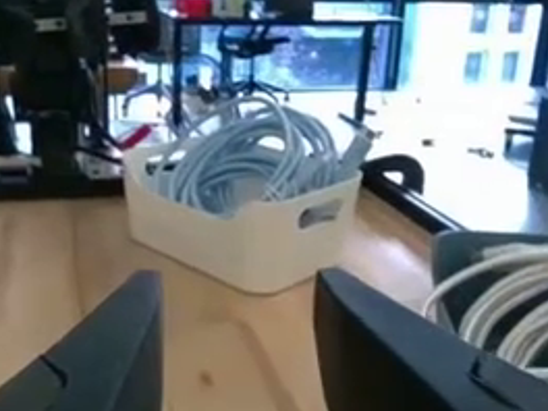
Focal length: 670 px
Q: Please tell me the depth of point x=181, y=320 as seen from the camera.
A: around 0.486 m
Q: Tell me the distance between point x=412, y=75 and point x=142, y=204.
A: around 4.331 m
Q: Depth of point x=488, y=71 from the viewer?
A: around 4.795 m
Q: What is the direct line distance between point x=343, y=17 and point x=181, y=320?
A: around 3.998 m
